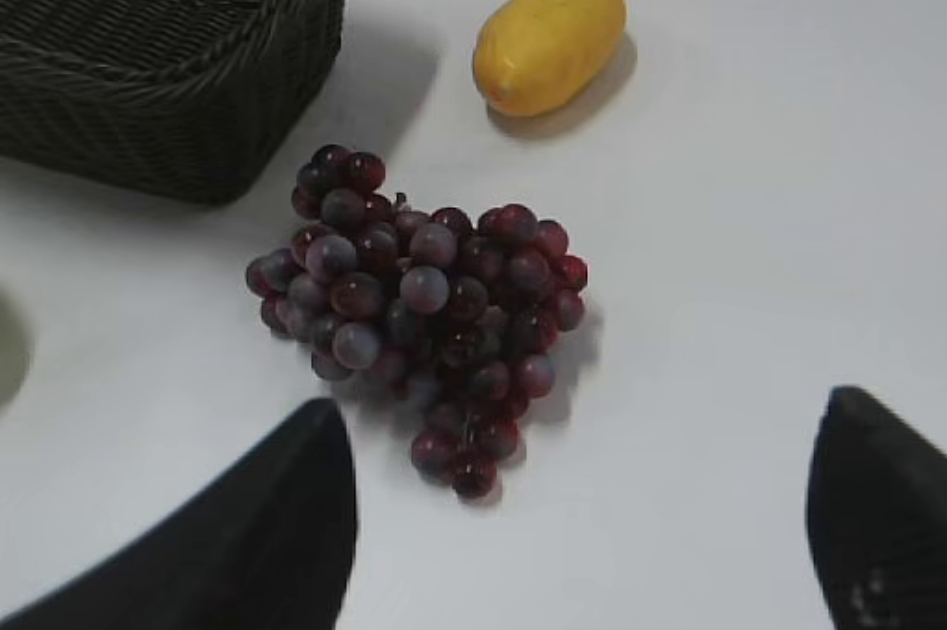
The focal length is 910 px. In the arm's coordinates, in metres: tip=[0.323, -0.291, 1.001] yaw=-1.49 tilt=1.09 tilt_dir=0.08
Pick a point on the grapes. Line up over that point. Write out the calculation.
Grapes: pixel (417, 302)
Going straight down, the gripper lands: below the image
Error right in the image ≈ -0.061 m
Error up in the image ≈ 0.149 m
Image right, in the arm's axes = (cos(yaw), sin(yaw)) = (cos(-1.49), sin(-1.49)) = (0.081, -0.997)
Image up, in the arm's axes = (-sin(yaw), cos(yaw)) = (0.997, 0.081)
Move = error right × image right + error up × image up = -0.061 × (0.081, -0.997) + 0.149 × (0.997, 0.081) = (0.144, 0.073) m
Goal = tip + move = (0.323, -0.291) + (0.144, 0.073) = (0.467, -0.218) m
Distance to move = √(0.144² + 0.073²) = 0.161 m
Lined up to begin with (within 0.02 m)? 0.161 ≥ 0.02, so no
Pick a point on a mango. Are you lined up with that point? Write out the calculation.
Mango: pixel (547, 39)
Going straight down, the gripper lands: below the image
Error right in the image ≈ -0.016 m
Error up in the image ≈ 0.336 m
Image right, in the arm's axes = (cos(yaw), sin(yaw)) = (cos(-1.49), sin(-1.49)) = (0.081, -0.997)
Image up, in the arm's axes = (-sin(yaw), cos(yaw)) = (0.997, 0.081)
Move = error right × image right + error up × image up = -0.016 × (0.081, -0.997) + 0.336 × (0.997, 0.081) = (0.334, 0.043) m
Goal = tip + move = (0.323, -0.291) + (0.334, 0.043) = (0.657, -0.248) m
Distance to move = √(0.334² + 0.043²) = 0.337 m
Lined up (within 0.02 m)? 0.337 ≥ 0.02, so no
